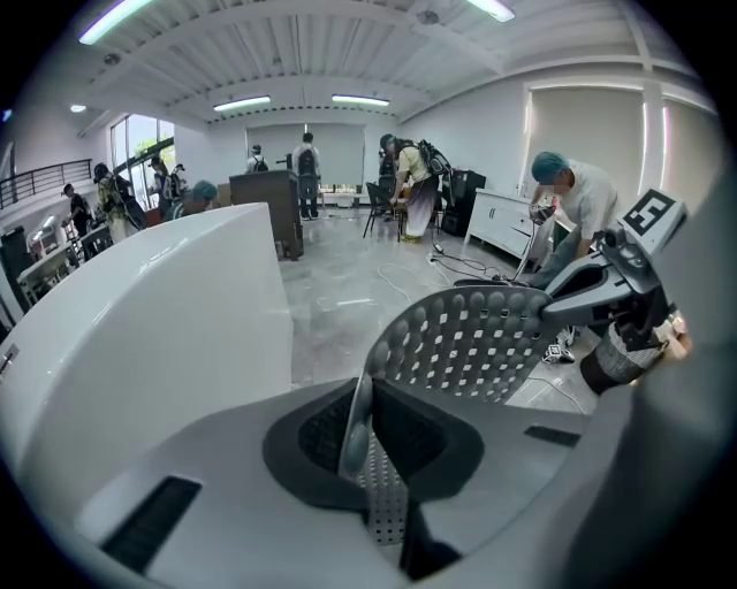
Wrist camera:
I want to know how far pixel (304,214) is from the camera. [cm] 306.9 centimetres.
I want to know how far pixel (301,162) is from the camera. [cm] 249.3 centimetres.
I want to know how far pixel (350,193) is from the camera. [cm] 482.6 centimetres.
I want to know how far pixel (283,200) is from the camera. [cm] 117.1 centimetres.
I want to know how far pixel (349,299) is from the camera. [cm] 103.4 centimetres.
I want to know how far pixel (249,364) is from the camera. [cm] 29.1 centimetres.
